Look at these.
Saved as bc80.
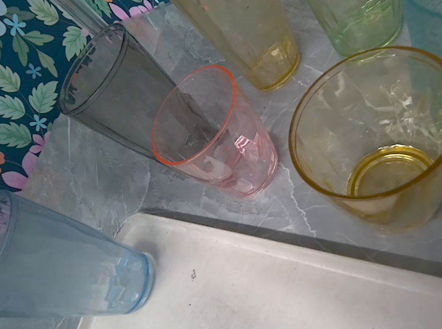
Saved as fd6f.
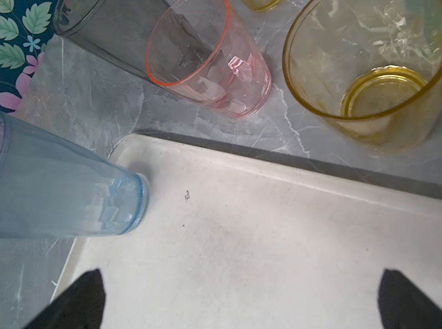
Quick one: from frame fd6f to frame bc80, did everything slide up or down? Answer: down
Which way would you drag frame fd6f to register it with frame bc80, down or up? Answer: down
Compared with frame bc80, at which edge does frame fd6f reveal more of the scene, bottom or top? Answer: bottom
